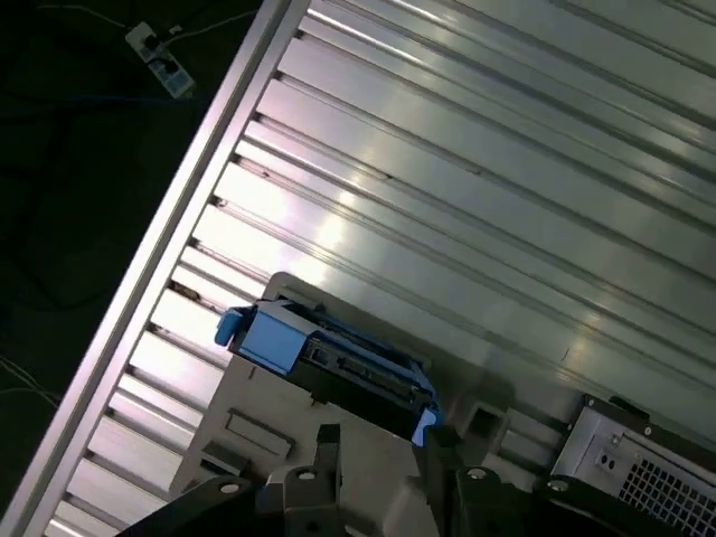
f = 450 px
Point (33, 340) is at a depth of 48.4 inches.
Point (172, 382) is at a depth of 14.6 inches.
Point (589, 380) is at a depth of 14.2 inches.
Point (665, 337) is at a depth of 14.1 inches.
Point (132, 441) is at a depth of 14.6 inches.
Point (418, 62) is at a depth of 14.8 inches.
